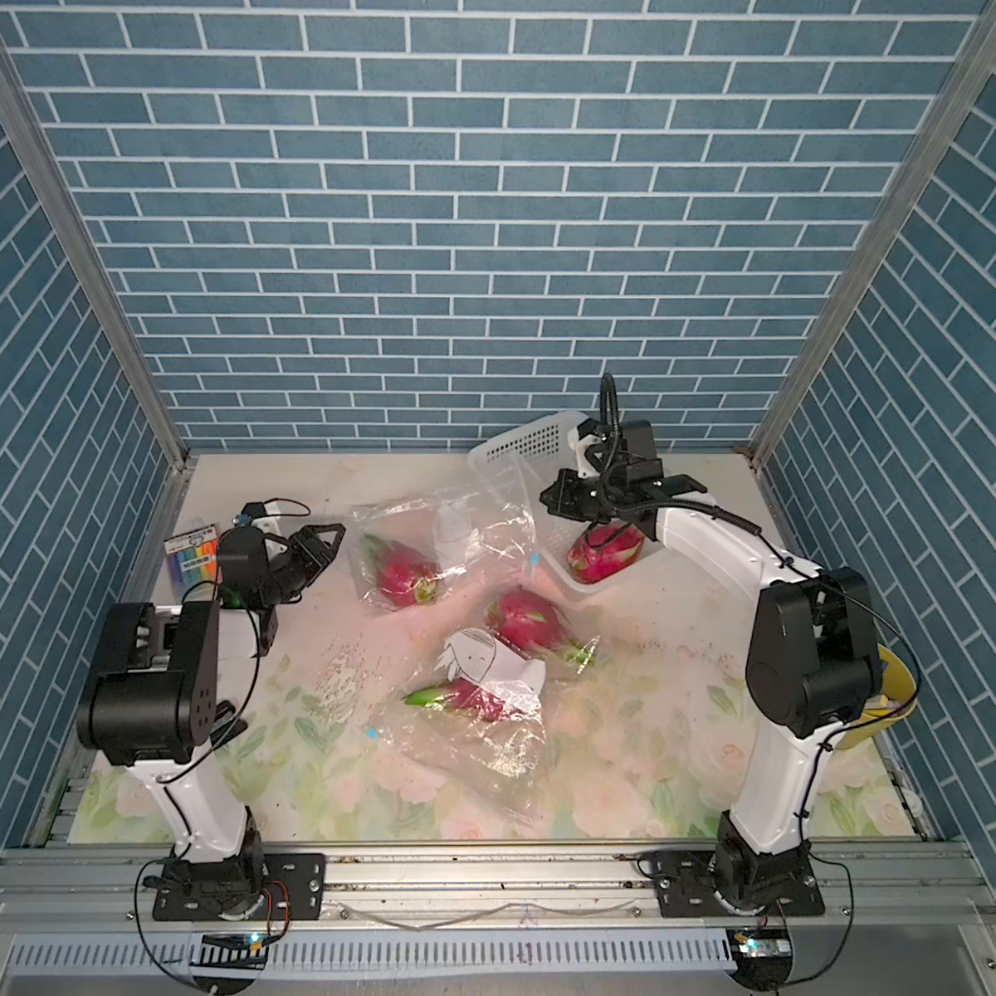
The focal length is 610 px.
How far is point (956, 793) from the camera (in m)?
0.800
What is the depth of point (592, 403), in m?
1.183
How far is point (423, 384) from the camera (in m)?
1.140
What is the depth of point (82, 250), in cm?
91.3
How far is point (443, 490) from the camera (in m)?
1.017
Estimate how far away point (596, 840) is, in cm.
79.3
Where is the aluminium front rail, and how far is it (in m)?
(575, 924), 0.732 m
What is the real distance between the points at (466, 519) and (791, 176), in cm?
68.7
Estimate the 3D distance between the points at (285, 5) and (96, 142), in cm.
31.8
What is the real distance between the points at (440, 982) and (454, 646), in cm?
39.0
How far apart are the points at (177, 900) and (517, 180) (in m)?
1.035
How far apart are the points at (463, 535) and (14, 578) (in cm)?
63.1
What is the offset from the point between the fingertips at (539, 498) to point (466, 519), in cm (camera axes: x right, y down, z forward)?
-11.2, 3.4, 7.3
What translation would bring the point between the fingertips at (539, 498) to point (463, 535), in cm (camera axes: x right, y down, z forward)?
-11.8, 6.1, 5.7
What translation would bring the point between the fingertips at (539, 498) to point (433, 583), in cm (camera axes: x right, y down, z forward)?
-16.6, 13.2, -0.8
